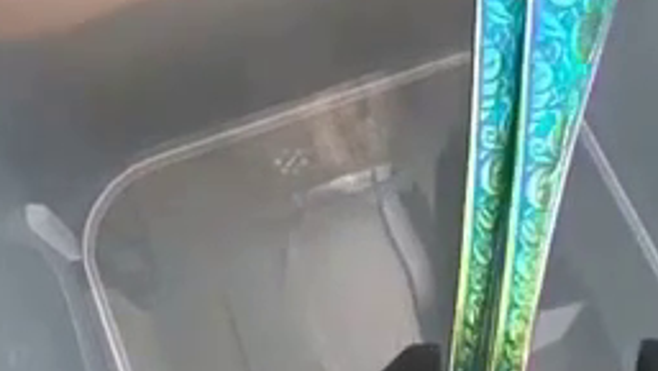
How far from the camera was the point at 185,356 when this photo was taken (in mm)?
177

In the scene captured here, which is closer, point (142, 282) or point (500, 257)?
point (500, 257)

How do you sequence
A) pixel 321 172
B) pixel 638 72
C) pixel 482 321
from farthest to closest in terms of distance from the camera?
pixel 321 172 → pixel 638 72 → pixel 482 321

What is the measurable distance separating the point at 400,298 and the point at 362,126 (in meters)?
0.042

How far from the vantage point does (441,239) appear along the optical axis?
185 millimetres

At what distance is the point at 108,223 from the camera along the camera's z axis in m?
0.190

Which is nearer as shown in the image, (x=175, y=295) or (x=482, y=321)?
(x=482, y=321)

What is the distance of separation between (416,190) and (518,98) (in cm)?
4.9

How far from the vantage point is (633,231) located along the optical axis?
0.604 ft

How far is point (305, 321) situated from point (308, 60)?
57mm

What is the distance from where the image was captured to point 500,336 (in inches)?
5.43

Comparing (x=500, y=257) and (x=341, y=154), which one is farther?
(x=341, y=154)

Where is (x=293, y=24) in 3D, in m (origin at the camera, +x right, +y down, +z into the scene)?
(-0.007, -0.033, 0.177)

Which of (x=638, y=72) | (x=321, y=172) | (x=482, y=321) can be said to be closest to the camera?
(x=482, y=321)

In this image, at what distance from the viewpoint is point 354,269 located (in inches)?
7.23

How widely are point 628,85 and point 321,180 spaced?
0.233ft

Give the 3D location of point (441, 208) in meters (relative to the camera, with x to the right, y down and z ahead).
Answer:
(0.026, 0.005, 0.188)

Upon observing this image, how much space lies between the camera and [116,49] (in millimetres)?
165

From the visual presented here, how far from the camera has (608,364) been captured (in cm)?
17.3

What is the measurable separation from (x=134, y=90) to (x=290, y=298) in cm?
5.3

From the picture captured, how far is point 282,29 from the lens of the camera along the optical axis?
0.178 m

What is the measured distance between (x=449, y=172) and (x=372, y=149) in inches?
0.73

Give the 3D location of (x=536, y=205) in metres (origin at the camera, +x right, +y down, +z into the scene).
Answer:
(0.036, 0.003, 0.141)
